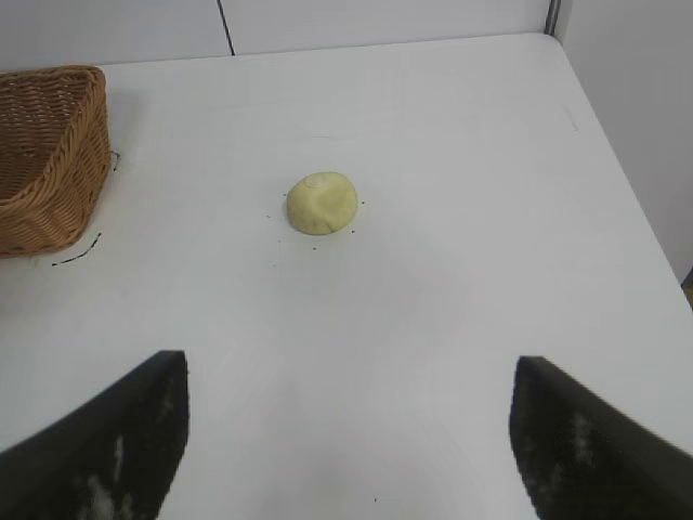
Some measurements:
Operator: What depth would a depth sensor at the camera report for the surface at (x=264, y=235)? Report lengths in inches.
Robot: 19.5 in
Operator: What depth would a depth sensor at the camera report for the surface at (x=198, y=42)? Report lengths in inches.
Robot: 28.4 in
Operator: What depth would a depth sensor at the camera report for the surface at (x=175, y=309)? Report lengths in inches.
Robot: 17.3 in
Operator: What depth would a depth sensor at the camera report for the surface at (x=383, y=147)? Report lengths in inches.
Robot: 22.7 in
